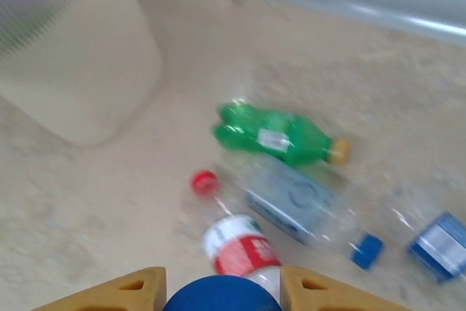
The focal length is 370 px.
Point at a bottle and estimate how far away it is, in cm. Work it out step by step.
Location: (285, 135)
Opposite edges: (222, 120), (349, 154)
Size in the image = sqrt((349 - 222)^2 + (154 - 120)^2) = 131 px
Real size: about 15.2 cm
Distance from the camera = focal length * real size / size in the image = 370 * 15.2 / 131 = 42.9 cm
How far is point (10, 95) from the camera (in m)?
0.449
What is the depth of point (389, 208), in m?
0.361
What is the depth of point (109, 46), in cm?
47.2
